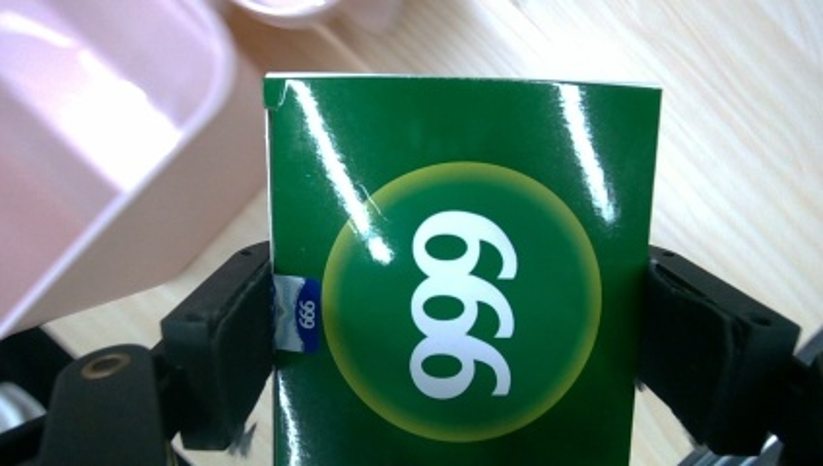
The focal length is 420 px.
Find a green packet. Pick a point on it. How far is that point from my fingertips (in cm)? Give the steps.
Where the fingertips would meet: pixel (444, 257), depth ≈ 11.2 cm
Green packet: pixel (460, 187), depth ≈ 7.3 cm
Ahead = object depth − fingertip depth = 7.3 − 11.2 = -3.9 cm
Right of the fingertips ≈ 0.0 cm
Down from the fingertips ≈ -1.4 cm
Straight-line distance = √(ahead² + right² + down²) = √((-3.9)² + 0.0² + (-1.4)²) = 4.1 cm
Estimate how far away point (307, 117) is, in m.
0.072
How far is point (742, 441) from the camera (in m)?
0.062
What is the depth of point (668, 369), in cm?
7.2
